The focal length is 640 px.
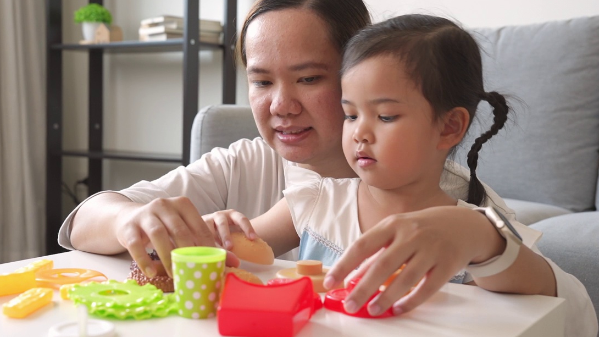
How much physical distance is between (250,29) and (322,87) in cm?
19

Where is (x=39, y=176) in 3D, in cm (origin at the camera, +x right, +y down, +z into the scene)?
(-133, 4, 327)

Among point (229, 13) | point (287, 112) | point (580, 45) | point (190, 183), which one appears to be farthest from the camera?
point (229, 13)

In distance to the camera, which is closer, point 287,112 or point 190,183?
point 287,112

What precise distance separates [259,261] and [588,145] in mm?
1686

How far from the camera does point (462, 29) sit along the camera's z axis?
100 centimetres

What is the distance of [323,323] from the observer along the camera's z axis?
588 millimetres

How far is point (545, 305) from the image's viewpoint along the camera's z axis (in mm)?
652

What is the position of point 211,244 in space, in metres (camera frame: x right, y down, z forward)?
(-0.10, 0.09, 0.75)

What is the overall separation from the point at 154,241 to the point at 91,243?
0.24m

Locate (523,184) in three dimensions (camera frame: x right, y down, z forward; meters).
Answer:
(0.76, 0.05, 2.18)

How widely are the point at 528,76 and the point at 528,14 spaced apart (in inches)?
14.9

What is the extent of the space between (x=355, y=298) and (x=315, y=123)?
0.55 meters

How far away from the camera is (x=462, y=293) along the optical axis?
0.70m

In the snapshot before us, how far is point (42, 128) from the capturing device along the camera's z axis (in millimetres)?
3231

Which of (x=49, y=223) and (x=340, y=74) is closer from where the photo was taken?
(x=340, y=74)

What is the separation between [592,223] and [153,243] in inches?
52.4

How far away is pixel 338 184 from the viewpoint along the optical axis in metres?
1.02

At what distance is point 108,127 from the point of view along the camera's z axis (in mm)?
3484

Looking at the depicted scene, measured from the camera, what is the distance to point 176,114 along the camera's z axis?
3.24 meters

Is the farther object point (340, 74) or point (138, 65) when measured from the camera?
point (138, 65)

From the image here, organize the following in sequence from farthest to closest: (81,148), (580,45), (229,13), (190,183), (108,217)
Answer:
(81,148) > (229,13) > (580,45) > (190,183) > (108,217)

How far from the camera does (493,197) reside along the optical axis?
1.08 metres
